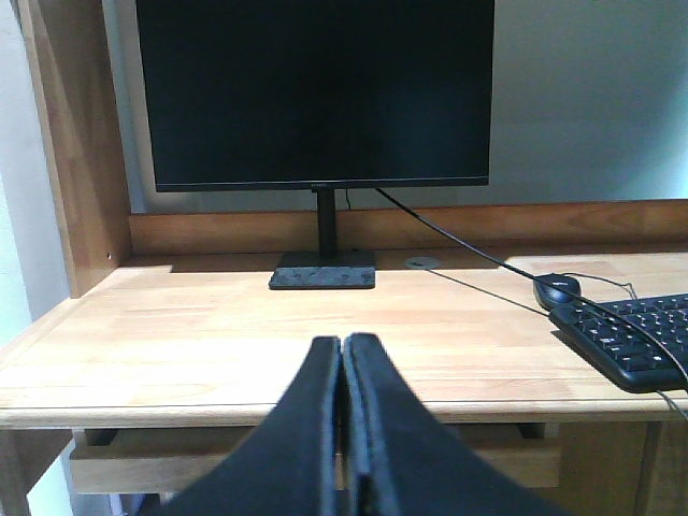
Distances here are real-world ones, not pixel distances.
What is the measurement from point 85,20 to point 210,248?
439 millimetres

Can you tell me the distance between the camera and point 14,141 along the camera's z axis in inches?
30.92

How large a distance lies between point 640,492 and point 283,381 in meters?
0.419

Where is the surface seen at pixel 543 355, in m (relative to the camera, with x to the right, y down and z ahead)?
(0.230, 0.135, 0.628)

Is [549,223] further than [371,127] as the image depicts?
Yes

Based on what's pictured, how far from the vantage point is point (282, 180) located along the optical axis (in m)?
0.856

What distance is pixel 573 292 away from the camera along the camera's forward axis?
74.7cm

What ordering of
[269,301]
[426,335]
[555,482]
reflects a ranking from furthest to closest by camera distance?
[269,301] → [426,335] → [555,482]

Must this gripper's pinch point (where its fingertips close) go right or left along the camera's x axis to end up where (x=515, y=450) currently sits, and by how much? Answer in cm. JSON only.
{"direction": "right", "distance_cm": 17.7}

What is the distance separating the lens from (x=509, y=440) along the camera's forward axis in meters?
0.572

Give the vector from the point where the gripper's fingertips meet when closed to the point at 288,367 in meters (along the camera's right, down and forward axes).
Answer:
(-0.068, 0.118, 0.502)

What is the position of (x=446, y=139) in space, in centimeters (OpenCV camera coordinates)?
(15.5, -15.7, 82.6)

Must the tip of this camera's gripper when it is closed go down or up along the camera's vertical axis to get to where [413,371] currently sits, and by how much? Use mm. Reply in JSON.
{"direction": "down", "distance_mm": 118}

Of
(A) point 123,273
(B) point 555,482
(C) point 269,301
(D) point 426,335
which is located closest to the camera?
(B) point 555,482

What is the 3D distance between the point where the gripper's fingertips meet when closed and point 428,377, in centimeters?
49.3

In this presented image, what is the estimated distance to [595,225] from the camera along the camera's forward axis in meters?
1.029

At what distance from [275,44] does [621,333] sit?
610mm

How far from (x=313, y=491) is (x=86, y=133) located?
0.924m

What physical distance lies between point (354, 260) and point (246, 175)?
0.247 m

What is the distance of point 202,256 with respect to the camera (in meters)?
1.024

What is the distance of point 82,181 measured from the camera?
84.8 centimetres

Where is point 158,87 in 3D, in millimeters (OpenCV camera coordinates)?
(-287, -234, 818)

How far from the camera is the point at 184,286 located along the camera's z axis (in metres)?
0.877

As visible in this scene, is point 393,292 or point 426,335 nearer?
point 426,335

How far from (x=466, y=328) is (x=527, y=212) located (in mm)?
412

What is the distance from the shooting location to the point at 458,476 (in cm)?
6.5
